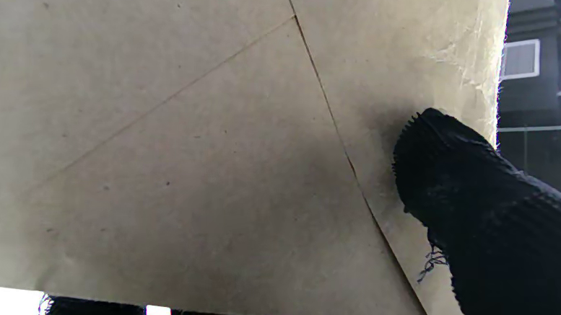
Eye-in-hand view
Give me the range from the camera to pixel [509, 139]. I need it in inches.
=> 117.2in or so.
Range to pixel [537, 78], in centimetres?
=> Close to 291.3cm.
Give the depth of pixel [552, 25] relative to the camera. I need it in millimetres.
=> Somewhere near 2931mm.
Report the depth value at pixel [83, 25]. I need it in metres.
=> 0.072m.
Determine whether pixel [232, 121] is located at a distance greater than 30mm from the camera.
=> Yes.
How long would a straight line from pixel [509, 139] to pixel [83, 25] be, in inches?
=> It's about 135.3in.
